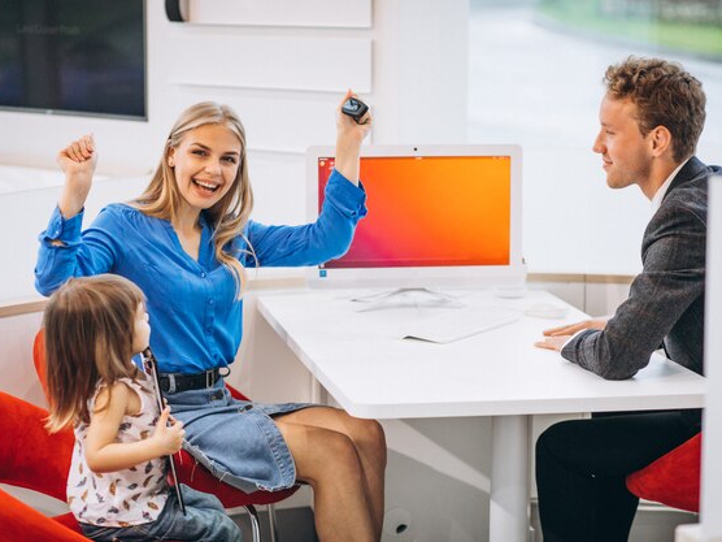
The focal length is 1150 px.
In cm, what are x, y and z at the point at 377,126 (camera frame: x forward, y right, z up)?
(423, 6, 53)

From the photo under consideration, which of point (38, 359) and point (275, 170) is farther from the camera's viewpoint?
point (275, 170)

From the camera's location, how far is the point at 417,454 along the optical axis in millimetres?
3157

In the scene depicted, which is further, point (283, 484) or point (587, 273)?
point (587, 273)

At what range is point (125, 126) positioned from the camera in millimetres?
5613

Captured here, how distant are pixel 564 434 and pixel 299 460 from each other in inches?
23.2

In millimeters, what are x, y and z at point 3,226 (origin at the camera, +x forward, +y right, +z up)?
(2758, -859, 106)

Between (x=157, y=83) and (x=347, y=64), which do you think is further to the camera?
(x=157, y=83)

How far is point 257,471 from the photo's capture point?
2.36m

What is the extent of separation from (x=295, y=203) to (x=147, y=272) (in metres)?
0.88

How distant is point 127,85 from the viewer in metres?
5.53

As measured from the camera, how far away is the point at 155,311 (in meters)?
2.46

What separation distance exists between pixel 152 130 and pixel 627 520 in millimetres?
3522

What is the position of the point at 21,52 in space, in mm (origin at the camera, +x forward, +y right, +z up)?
(6228, -1842, 1184)

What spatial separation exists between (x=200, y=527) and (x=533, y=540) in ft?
4.30

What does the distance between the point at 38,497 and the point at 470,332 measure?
1091 millimetres

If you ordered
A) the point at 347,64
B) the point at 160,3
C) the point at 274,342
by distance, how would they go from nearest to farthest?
the point at 274,342
the point at 347,64
the point at 160,3

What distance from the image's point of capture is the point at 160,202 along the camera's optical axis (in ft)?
8.32

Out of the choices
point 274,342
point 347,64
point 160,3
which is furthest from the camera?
point 160,3

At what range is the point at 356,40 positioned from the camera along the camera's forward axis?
4.29 meters

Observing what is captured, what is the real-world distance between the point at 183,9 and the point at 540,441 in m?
2.94

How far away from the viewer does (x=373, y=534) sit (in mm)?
2389

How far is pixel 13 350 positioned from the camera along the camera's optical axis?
8.54ft
